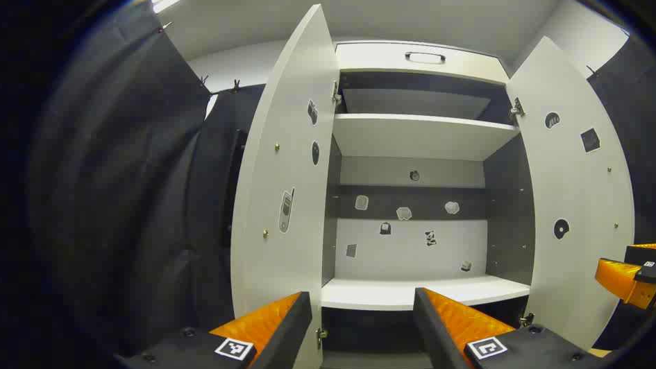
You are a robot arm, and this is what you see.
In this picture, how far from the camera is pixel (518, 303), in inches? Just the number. 13.0
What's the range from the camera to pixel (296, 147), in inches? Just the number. 12.8
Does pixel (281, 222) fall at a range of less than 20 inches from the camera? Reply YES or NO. YES
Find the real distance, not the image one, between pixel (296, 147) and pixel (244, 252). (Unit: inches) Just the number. 7.6
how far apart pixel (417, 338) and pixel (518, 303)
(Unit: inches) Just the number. 13.5
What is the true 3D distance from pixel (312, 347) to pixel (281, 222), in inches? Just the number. 13.6
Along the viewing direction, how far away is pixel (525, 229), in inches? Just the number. 15.4
